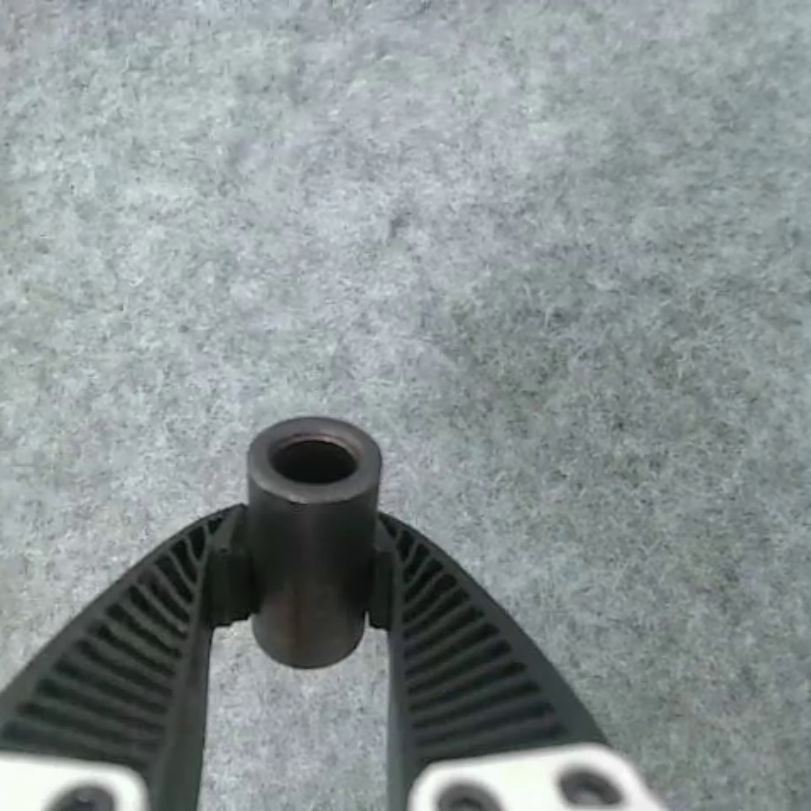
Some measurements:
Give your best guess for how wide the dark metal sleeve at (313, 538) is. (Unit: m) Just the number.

0.020

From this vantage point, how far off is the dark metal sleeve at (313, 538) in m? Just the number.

0.111

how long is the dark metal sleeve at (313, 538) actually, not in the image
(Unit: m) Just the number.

0.043

